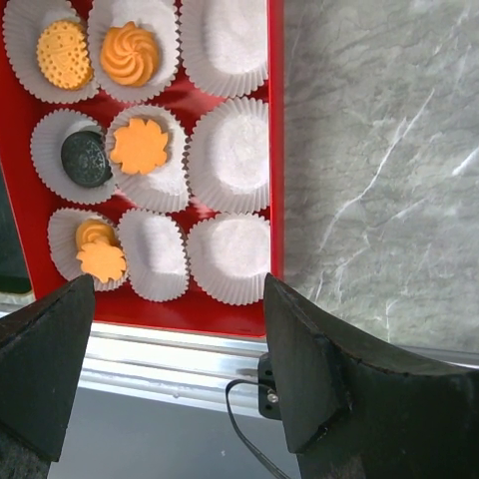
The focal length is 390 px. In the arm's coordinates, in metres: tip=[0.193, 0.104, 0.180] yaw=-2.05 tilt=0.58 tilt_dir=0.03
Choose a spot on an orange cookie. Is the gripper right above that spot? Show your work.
Orange cookie: pixel (61, 47)
Going straight down, the gripper lands at: (253, 183)
Offset right in the image ≈ -0.147 m
Offset up in the image ≈ 0.096 m
Image right, in the arm's axes = (cos(yaw), sin(yaw)) = (cos(-2.05), sin(-2.05)) = (-0.461, -0.887)
Image up, in the arm's axes = (-sin(yaw), cos(yaw)) = (0.887, -0.461)
Move = offset right × image right + offset up × image up = -0.147 × (-0.461, -0.887) + 0.096 × (0.887, -0.461) = (0.153, 0.086) m
Goal = tip + move = (0.193, 0.104) + (0.153, 0.086) = (0.346, 0.190) m
Length of the move = √(0.153² + 0.086²) = 0.176 m
Lined up (within 0.02 m)? 0.176 ≥ 0.02, so no
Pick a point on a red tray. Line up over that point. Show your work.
Red tray: pixel (15, 110)
Going straight down, the gripper lands at: (253, 183)
Offset right in the image ≈ -0.178 m
Offset up in the image ≈ 0.052 m
Image right, in the arm's axes = (cos(yaw), sin(yaw)) = (cos(-2.05), sin(-2.05)) = (-0.461, -0.887)
Image up, in the arm's axes = (-sin(yaw), cos(yaw)) = (0.887, -0.461)
Move = offset right × image right + offset up × image up = -0.178 × (-0.461, -0.887) + 0.052 × (0.887, -0.461) = (0.128, 0.134) m
Goal = tip + move = (0.193, 0.104) + (0.128, 0.134) = (0.321, 0.238) m
Length of the move = √(0.128² + 0.134²) = 0.185 m
Lined up to begin with (within 0.02 m)? 0.185 ≥ 0.02, so no
